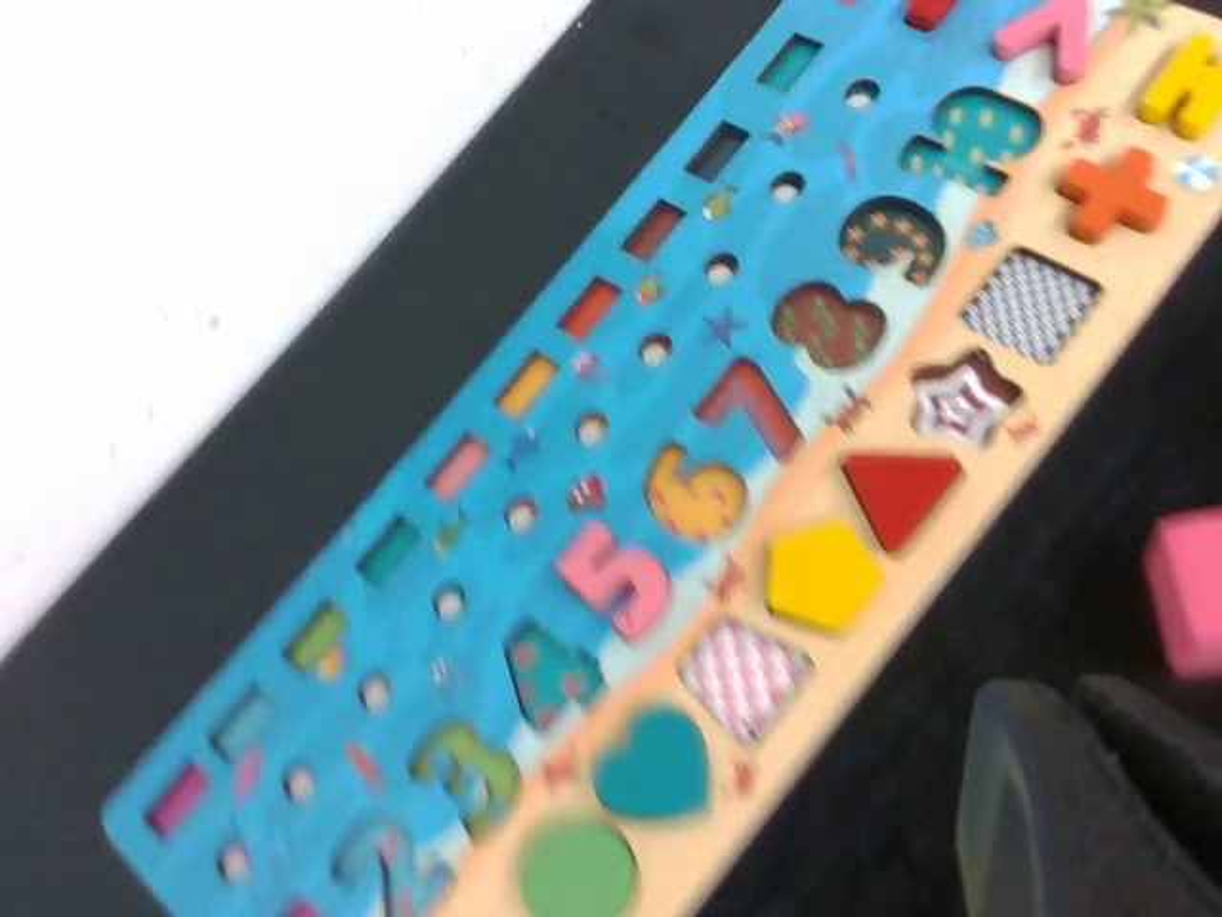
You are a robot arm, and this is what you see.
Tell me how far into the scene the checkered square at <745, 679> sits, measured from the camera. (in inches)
It's 14.1 inches away.
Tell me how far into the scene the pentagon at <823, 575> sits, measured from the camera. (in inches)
It's 14.1 inches away.
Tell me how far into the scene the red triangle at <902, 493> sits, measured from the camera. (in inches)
It's 14.3 inches away.
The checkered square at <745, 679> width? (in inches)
Around 1.3 inches, I'd say.
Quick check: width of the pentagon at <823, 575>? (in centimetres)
My estimate is 3.4 centimetres.
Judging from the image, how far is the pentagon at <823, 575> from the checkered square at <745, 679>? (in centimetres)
The distance is about 4.0 centimetres.
